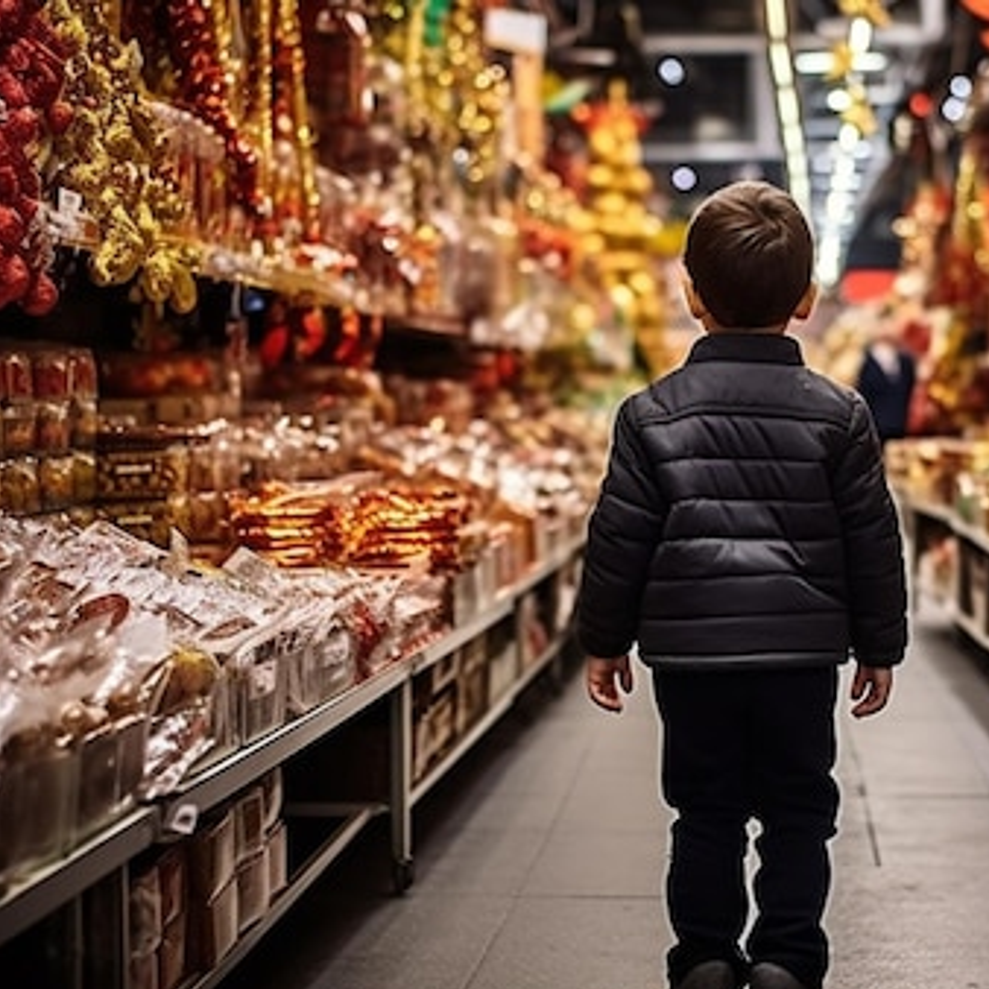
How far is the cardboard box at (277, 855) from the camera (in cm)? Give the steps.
Edges: (275, 824), (276, 895)
Physical size ≈ 13.0 cm
Size in pixels = sqrt((276 - 275)^2 + (895 - 824)^2) = 71 px
Focal length ≈ 1840 px
Depth = focal length * physical size / size in pixels = 1840 * 13.0 / 71 = 336.9 cm
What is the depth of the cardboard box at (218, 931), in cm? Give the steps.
Edges: (236, 880), (197, 970)
Physical size ≈ 15.6 cm
Size in pixels = sqrt((236 - 197)^2 + (970 - 880)^2) = 98 px
Depth = focal length * physical size / size in pixels = 1840 * 15.6 / 98 = 292.9 cm
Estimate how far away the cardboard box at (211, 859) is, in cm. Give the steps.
Edges: (229, 808), (203, 897)
Physical size ≈ 14.9 cm
Size in pixels = sqrt((229 - 203)^2 + (897 - 808)^2) = 93 px
Depth = focal length * physical size / size in pixels = 1840 * 14.9 / 93 = 294.8 cm
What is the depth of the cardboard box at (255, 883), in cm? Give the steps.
Edges: (265, 847), (241, 930)
Physical size ≈ 15.1 cm
Size in pixels = sqrt((265 - 241)^2 + (930 - 847)^2) = 86 px
Depth = focal length * physical size / size in pixels = 1840 * 15.1 / 86 = 323.1 cm
